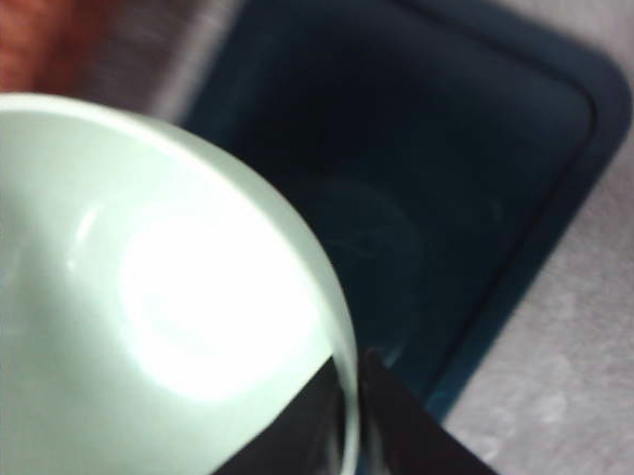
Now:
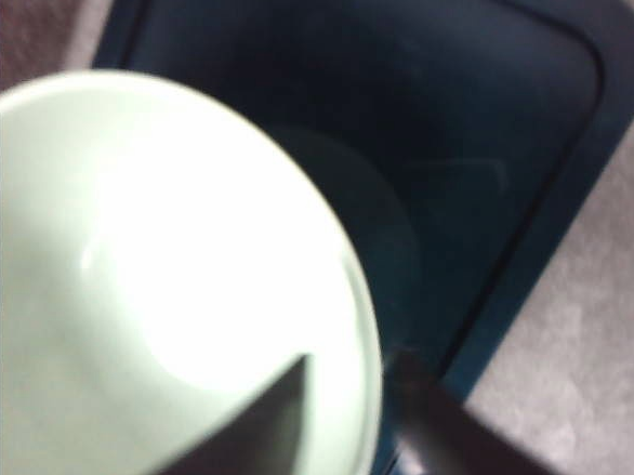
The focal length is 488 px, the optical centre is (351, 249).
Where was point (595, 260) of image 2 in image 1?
[587, 257]
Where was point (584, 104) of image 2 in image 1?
[581, 135]
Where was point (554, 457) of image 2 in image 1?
[548, 419]
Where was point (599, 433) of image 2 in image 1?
[587, 400]
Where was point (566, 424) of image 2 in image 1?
[559, 392]
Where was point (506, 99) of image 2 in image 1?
[521, 128]
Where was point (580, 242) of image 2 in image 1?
[575, 243]
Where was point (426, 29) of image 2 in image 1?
[461, 72]
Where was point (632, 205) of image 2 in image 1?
[617, 215]
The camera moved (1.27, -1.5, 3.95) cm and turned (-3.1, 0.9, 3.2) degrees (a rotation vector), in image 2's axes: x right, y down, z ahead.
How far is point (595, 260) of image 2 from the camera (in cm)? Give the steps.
Match in image 1: (587, 257)
Lens distortion: small
Without the rotation = (587, 257) rotated by (3.1, -0.9, -3.2) degrees = (577, 218)
Shift in y = 218 - 260 = -42 px
Pixels from centre = 218 - 249 = -31 px
Depth = (focal length · move down - pixels from centre · move ahead) / shift = (488 · (-1.5) - (-31) · 3.95) / (-42) = (-732 - (-122.45)) / (-42) = -609.55 / (-42) = 14.5 cm
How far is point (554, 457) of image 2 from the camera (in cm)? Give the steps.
Match in image 1: (548, 419)
Lens distortion: small
Without the rotation = (548, 419) rotated by (3.1, -0.9, -3.2) degrees = (544, 378)
Shift in y = 378 - 457 = -79 px
Pixels from centre = 378 - 249 = 129 px
Depth = (focal length · move down - pixels from centre · move ahead) / shift = (488 · (-1.5) - 129 · 3.95) / (-79) = (-732 - 509.55) / (-79) = -1241.55 / (-79) = 15.7 cm
